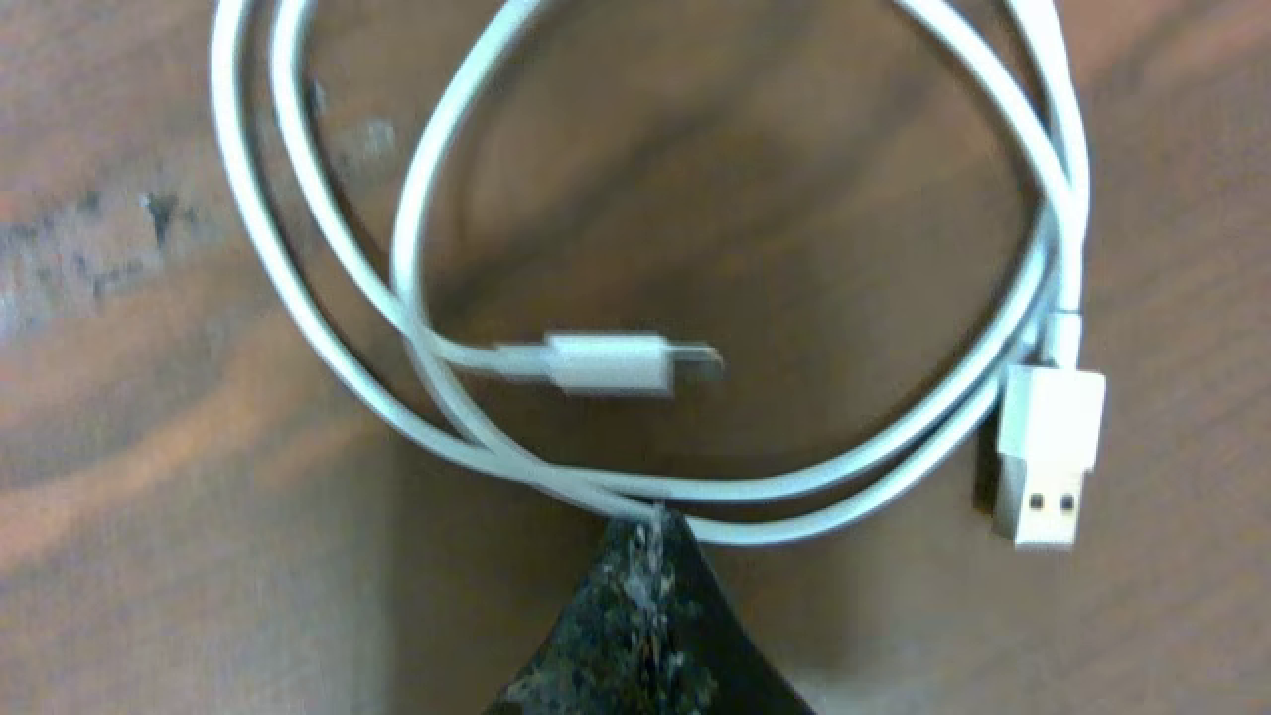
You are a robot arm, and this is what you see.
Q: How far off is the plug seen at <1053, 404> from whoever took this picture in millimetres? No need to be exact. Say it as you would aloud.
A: Ninety-six millimetres.
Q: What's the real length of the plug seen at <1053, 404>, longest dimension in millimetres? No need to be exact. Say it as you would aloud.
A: Twenty-seven millimetres.
